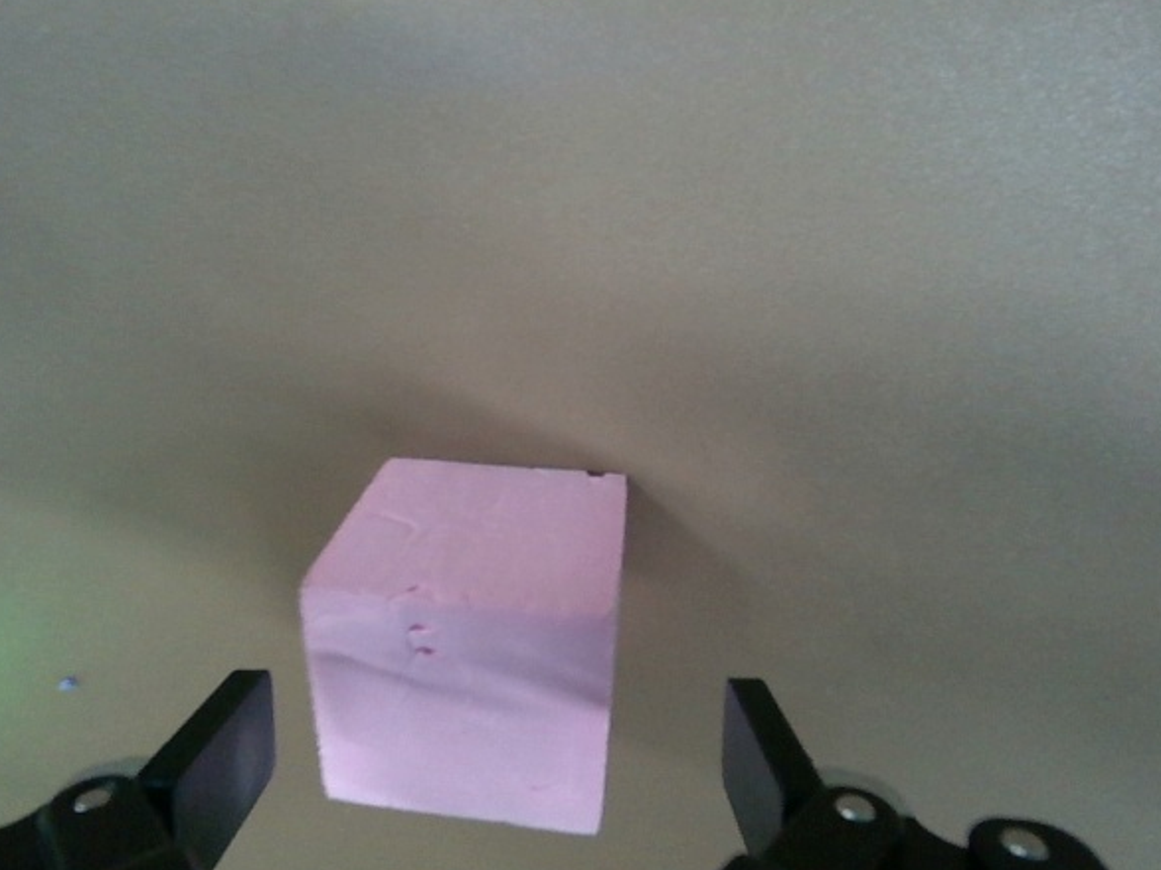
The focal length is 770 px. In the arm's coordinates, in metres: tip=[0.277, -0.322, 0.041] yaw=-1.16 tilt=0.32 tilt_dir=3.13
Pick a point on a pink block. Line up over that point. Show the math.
Pink block: at (469, 639)
Going straight down, the gripper lands at: (500, 715)
Gap right in the picture ≈ -0.002 m
Gap up in the picture ≈ 0.027 m
Picture right, in the arm's axes = (cos(yaw), sin(yaw)) = (cos(-1.16), sin(-1.16)) = (0.399, -0.917)
Picture up, in the arm's axes = (-sin(yaw), cos(yaw)) = (0.917, 0.399)
Move = gap right · picture right + gap up · picture up = -0.002 · (0.399, -0.917) + 0.027 · (0.917, 0.399) = (0.024, 0.013) m
Goal = tip + move = (0.277, -0.322) + (0.024, 0.013) = (0.301, -0.309) m
Length of the move = √(0.024² + 0.013²) = 0.027 m
Lined up before moving (within 0.02 m)? 0.027 ≥ 0.02, so no
